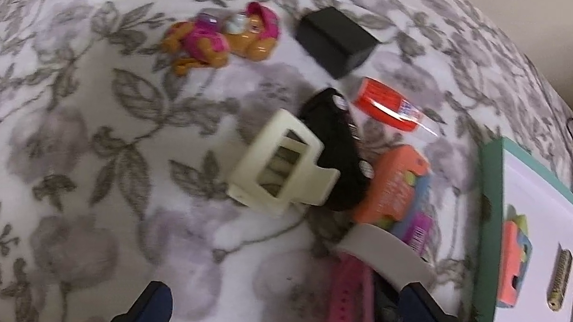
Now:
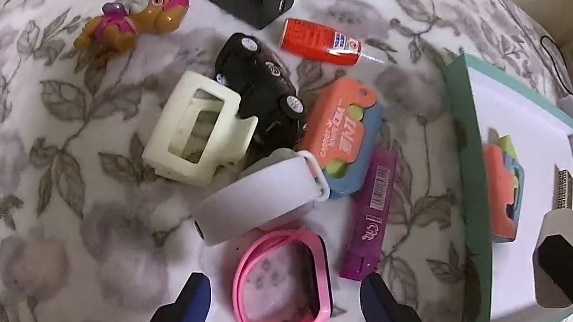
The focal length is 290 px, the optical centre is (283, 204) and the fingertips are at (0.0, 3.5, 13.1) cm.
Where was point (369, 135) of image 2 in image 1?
[417, 200]
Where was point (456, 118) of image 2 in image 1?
[484, 193]
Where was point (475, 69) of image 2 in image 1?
[508, 151]
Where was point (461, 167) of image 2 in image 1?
[481, 237]
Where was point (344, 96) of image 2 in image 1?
[404, 162]
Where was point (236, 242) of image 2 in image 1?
[291, 273]
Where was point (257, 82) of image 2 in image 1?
[338, 139]
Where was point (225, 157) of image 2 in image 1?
[302, 199]
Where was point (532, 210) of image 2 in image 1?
[532, 283]
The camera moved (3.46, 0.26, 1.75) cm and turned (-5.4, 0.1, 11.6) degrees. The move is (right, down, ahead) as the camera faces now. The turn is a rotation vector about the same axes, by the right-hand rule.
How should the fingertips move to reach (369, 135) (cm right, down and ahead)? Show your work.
In image 1: (417, 200)
Lens distortion: too large to triangulate
Estimated depth ≈ 15.9 cm
Right of the camera ≈ 4.9 cm
Down from the camera ≈ -4.0 cm
From the fingertips = (right, down, depth) − fingertips = (4.9, -4.0, 15.9) − (0.0, 3.5, 13.1) = (4.9, -7.5, 2.8) cm
Between the fingers? no
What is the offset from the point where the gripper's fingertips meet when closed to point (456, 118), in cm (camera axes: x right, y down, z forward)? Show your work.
In image 1: (484, 193)
Lens distortion: too large to triangulate
Estimated depth ≈ 19.0 cm
Right of the camera ≈ 13.5 cm
Down from the camera ≈ -6.8 cm
From the fingertips = (right, down, depth) − fingertips = (13.5, -6.8, 19.0) − (0.0, 3.5, 13.1) = (13.5, -10.3, 5.9) cm
Between the fingers? no
